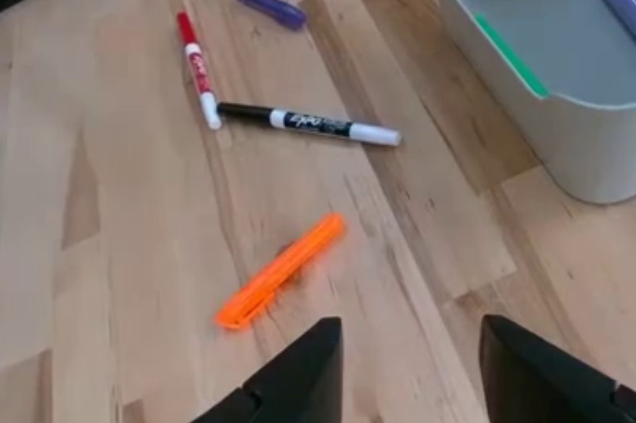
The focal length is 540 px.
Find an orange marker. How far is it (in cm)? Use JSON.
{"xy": [247, 303], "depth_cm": 28.8}
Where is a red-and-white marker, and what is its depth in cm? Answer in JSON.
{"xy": [198, 69], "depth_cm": 39.7}
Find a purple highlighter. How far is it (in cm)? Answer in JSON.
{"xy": [287, 14], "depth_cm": 40.5}
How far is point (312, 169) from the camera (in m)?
0.332
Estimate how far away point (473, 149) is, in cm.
30.6
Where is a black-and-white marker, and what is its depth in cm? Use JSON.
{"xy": [268, 117], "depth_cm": 35.1}
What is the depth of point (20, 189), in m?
0.406
